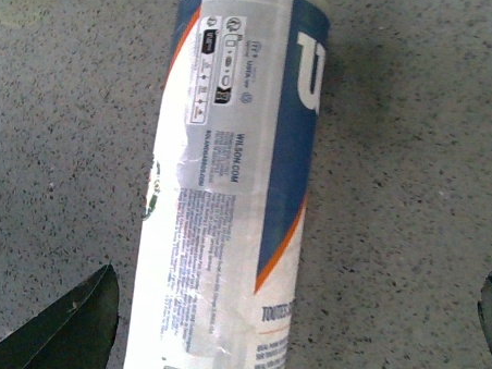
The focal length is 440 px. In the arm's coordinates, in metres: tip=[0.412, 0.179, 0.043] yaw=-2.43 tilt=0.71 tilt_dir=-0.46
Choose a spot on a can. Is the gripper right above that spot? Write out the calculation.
Can: at (218, 259)
Where the gripper would land: (350, 256)
Offset right in the image ≈ -0.045 m
Offset up in the image ≈ 0.001 m
Image right, in the arm's axes = (cos(yaw), sin(yaw)) = (cos(-2.43), sin(-2.43)) = (-0.757, -0.653)
Image up, in the arm's axes = (-sin(yaw), cos(yaw)) = (0.653, -0.757)
Move = offset right × image right + offset up × image up = -0.045 × (-0.757, -0.653) + 0.001 × (0.653, -0.757) = (0.035, 0.029) m
Target = tip + move = (0.412, 0.179) + (0.035, 0.029) = (0.447, 0.208) m
Distance to move = √(0.035² + 0.029²) = 0.045 m
Lined up (within 0.02 m)? 0.045 ≥ 0.02, so no
